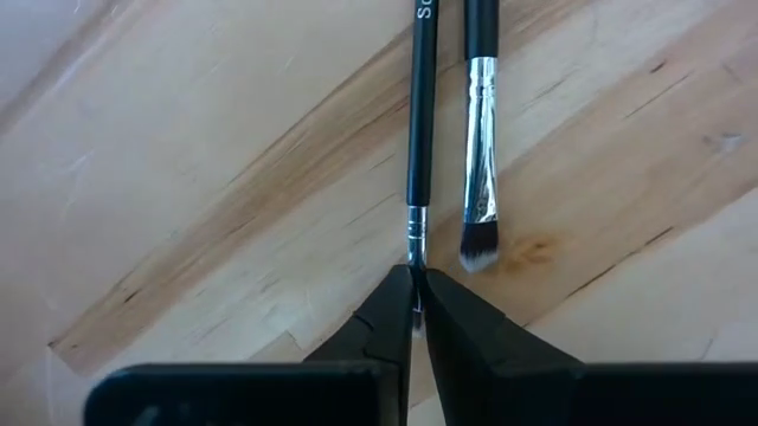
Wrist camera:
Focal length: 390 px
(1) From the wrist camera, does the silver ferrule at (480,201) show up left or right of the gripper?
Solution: right
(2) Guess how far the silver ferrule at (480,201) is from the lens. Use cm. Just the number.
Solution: 8.8
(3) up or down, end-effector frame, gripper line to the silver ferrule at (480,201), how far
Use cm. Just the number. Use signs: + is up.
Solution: +2.8
